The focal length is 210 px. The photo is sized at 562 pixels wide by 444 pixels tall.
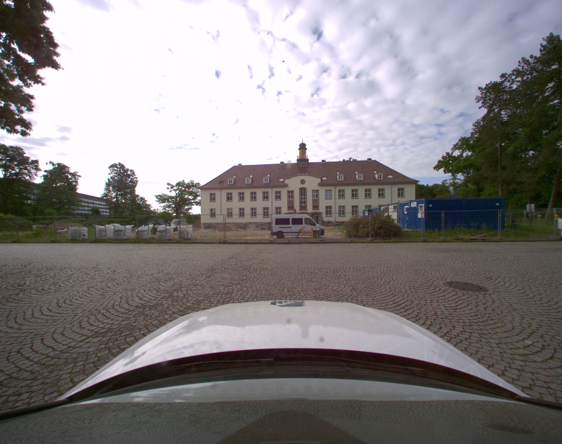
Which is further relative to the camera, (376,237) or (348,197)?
(348,197)

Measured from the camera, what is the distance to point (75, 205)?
67.7m

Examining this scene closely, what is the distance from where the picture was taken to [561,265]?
638 centimetres

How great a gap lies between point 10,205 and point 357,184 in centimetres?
10127

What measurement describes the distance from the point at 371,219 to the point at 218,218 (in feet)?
136

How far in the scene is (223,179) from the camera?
2113 inches

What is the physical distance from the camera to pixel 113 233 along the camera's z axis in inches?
666

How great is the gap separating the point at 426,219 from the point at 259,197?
3771cm

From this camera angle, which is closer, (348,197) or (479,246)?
(479,246)

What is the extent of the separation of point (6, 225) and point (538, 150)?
3271 inches

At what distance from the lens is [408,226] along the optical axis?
1923 cm

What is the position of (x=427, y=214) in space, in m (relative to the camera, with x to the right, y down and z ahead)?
(11.71, -0.47, 17.22)

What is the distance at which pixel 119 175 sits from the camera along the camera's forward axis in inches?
2841

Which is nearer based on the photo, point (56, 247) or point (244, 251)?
point (244, 251)

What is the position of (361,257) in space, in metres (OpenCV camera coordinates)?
(2.99, 1.42, 8.16)

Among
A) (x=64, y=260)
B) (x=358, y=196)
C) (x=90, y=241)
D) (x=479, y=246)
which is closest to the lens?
(x=64, y=260)

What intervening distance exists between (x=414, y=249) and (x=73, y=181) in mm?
103409

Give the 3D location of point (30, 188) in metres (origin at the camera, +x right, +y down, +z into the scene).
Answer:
(-83.88, -10.51, 69.35)

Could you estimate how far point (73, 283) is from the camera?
560 centimetres

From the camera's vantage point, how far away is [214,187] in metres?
50.6

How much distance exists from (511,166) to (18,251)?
161ft

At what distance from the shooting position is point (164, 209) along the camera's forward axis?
7413 centimetres

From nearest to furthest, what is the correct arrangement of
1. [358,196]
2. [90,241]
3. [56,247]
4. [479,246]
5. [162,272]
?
[162,272], [479,246], [56,247], [90,241], [358,196]
